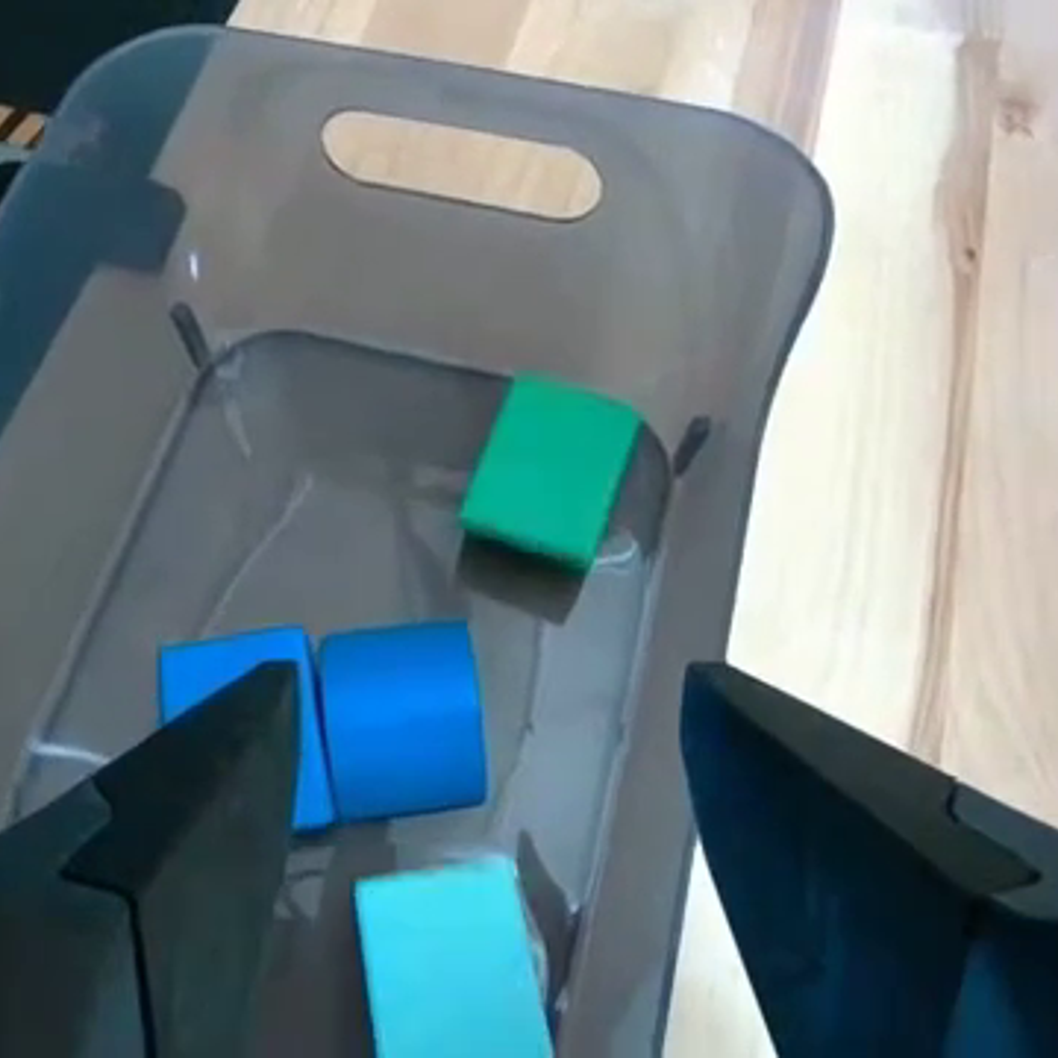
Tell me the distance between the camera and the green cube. Estimated at 200 millimetres.
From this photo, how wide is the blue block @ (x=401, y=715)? That'd be about 29 millimetres.
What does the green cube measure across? Best guess: 29 millimetres.
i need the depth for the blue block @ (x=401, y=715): It's about 177 millimetres away.
